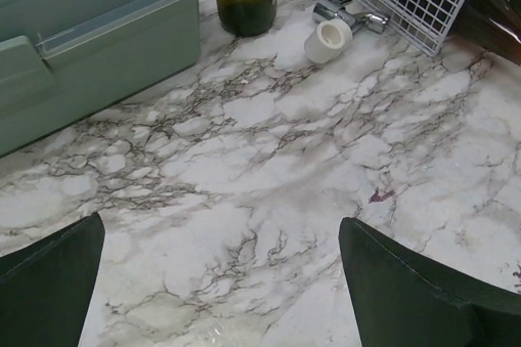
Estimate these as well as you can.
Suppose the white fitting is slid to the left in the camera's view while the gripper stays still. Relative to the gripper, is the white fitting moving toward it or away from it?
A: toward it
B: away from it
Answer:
A: toward it
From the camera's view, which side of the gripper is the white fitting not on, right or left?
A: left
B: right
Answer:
A: left
